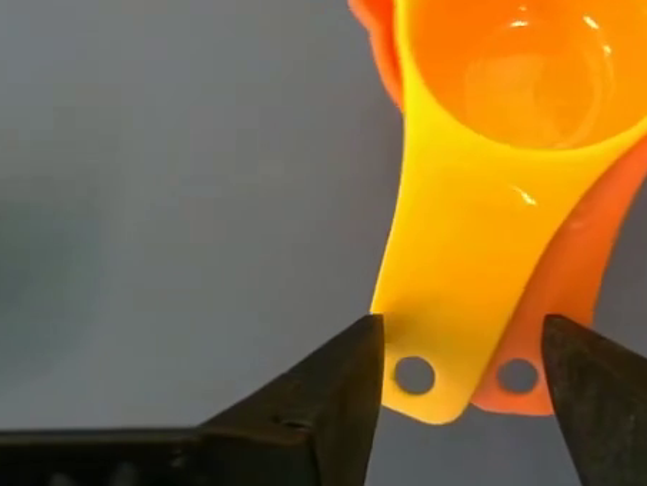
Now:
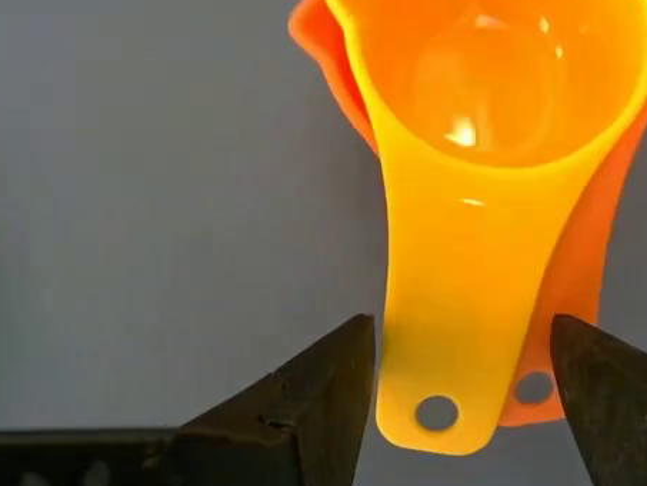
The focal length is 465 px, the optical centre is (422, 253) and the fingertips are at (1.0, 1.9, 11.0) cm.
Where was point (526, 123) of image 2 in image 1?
[565, 115]
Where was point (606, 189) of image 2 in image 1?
[623, 185]
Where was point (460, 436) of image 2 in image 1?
[436, 403]
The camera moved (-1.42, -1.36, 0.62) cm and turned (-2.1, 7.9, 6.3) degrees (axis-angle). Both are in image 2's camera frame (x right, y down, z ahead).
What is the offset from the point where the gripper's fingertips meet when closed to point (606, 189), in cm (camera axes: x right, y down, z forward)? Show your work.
Match in image 1: (623, 185)
Lens distortion: small
With the camera's turn undone = (623, 185) rotated by (2.1, -7.9, -6.3) degrees = (543, 154)
Parallax in x = 543 - 606 = -63 px
Pixels from centre = 543 - 422 = 121 px
Depth = (focal length · move right - pixels from centre · move ahead) / parallax = (465 · (-1.42) - 121 · 0.62) / (-63) = (-660.3 - 75.02) / (-63) = -735.32 / (-63) = 11.7 cm
Right of the camera = (x - centre x) · depth / focal length = (606 - 422) · 11.7 / 465 = 4.6 cm
Down from the camera = (y - centre y) · depth / focal length = (189 - 253) · 11.7 / 465 = -1.6 cm
Offset = (right, down, depth) - fingertips = (4.6, -1.6, 11.7) - (1.0, 1.9, 11.0) = (3.6, -3.5, 0.7) cm
Would the fingertips close on that exact spot? no
